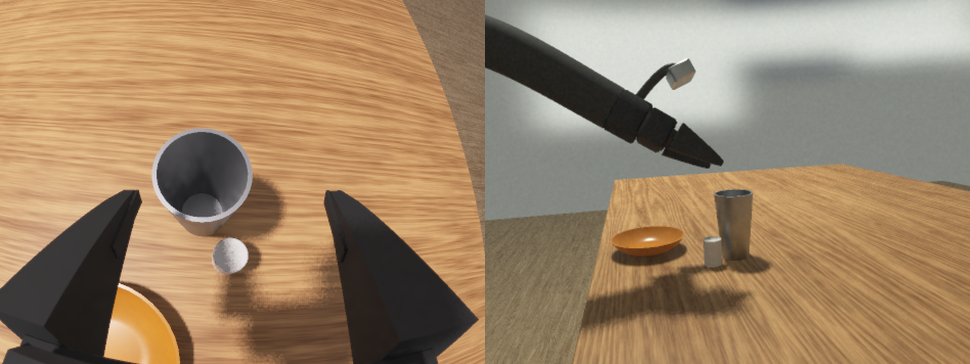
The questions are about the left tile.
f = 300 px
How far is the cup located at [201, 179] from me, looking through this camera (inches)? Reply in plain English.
The cup located at [201, 179] lies at roughly 10.5 in from the camera.
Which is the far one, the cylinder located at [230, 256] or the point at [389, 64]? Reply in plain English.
Of the cylinder located at [230, 256] and the point at [389, 64], the one sitting further away is the point at [389, 64].
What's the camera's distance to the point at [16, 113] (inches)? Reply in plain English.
The point at [16, 113] has a depth from the camera of 11.8 in.
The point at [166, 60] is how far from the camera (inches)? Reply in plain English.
Looking through the camera, the point at [166, 60] is about 13.9 in away.
